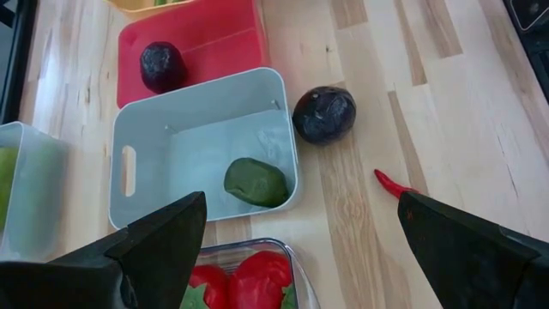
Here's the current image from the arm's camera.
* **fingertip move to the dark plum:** 3.5 centimetres right; 0.3 centimetres up; 17.2 centimetres forward
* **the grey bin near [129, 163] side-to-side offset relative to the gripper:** 19.1 centimetres left
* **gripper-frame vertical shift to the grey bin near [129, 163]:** 6.6 centimetres down
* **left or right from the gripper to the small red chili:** Right
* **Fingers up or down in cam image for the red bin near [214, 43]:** Up
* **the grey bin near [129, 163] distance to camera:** 33.5 centimetres
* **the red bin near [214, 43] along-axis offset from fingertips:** 33.1 centimetres
